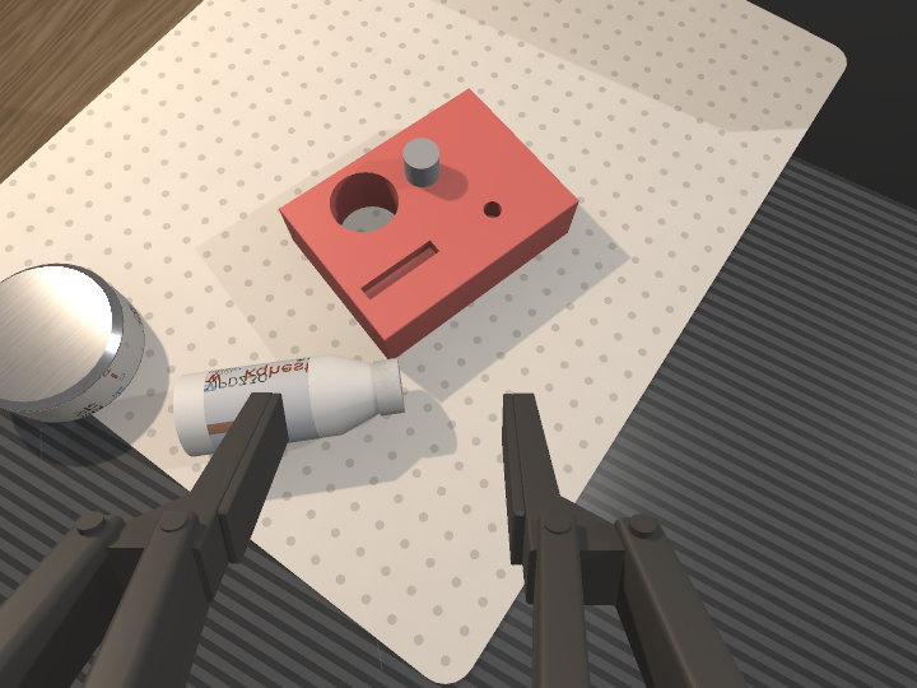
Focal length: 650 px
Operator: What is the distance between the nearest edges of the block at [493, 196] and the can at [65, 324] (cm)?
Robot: 10.0
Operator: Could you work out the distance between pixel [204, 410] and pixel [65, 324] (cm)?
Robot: 9.7
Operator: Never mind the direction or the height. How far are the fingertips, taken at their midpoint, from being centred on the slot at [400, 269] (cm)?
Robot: 12.3
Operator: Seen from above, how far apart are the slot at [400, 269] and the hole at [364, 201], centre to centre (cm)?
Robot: 4.8
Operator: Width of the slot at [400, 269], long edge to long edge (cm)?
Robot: 0.9
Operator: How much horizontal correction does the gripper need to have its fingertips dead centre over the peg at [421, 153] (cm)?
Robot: 18.5
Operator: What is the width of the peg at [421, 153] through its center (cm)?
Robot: 2.1
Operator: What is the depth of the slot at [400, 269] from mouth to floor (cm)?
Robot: 0.8
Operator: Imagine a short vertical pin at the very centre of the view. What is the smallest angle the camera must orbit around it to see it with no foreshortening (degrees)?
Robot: 70
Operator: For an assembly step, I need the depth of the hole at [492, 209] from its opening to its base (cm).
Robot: 1.6
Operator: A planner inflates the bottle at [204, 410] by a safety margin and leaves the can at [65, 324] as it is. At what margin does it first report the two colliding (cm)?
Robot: 3.8
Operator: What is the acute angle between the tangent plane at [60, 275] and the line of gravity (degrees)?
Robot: 90
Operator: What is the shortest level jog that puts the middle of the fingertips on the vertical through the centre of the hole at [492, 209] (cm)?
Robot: 16.5
